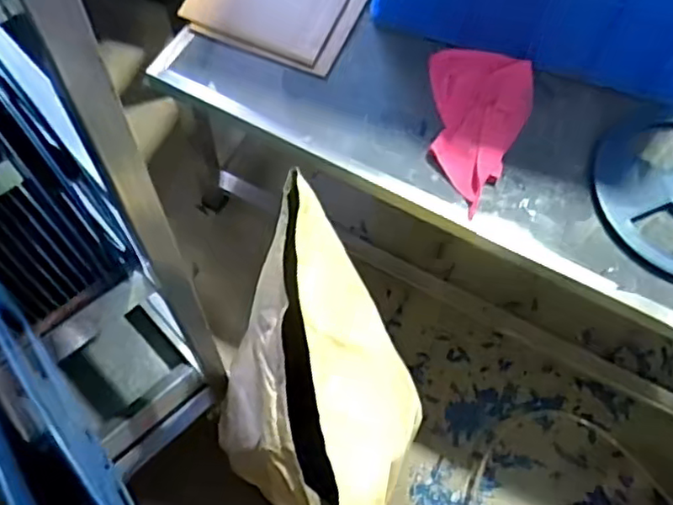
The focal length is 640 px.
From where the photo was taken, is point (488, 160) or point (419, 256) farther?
point (419, 256)

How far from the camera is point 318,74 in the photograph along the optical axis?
3.489ft

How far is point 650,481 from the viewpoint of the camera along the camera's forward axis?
1.217 meters

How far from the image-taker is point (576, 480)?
120.7 cm

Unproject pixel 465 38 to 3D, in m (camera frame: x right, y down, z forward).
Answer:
(0.211, -0.349, 1.041)

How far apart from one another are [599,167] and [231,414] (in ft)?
2.282

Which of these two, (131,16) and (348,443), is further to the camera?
(131,16)

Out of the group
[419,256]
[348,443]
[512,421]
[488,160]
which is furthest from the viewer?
[419,256]

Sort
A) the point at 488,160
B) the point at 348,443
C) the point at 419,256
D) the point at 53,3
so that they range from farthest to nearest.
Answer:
1. the point at 419,256
2. the point at 488,160
3. the point at 348,443
4. the point at 53,3

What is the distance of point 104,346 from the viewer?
111.3 centimetres

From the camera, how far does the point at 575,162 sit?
102.7cm

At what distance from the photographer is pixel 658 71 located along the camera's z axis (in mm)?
981

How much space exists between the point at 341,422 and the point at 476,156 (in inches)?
17.83

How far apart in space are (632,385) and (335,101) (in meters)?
0.829

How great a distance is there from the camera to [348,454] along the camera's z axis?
2.509 feet

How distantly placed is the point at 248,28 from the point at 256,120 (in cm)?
16.8

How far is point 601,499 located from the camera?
1.204 meters

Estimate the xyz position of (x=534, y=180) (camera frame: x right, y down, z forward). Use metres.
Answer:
(0.311, -0.113, 0.995)

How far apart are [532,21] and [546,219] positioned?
1.019 feet

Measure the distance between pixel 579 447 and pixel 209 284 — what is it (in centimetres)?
82.1

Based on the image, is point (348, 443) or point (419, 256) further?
point (419, 256)

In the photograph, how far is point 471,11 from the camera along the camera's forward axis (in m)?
1.017

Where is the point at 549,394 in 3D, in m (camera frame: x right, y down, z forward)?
(0.433, 0.288, 1.289)
